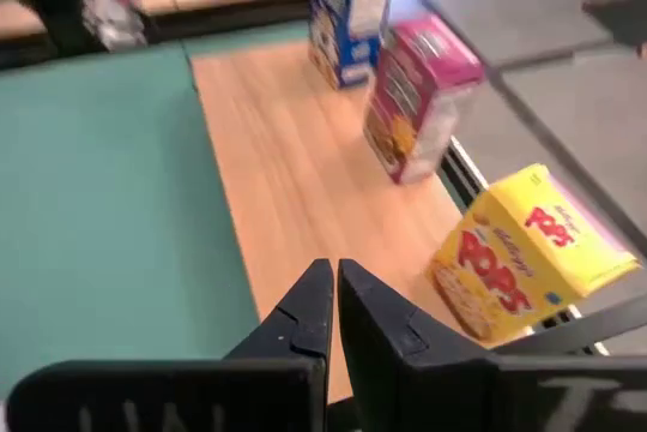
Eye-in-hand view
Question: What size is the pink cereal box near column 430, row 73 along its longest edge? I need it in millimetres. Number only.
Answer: 124

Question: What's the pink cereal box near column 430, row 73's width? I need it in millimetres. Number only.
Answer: 75

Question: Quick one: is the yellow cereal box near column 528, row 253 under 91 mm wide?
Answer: Yes.

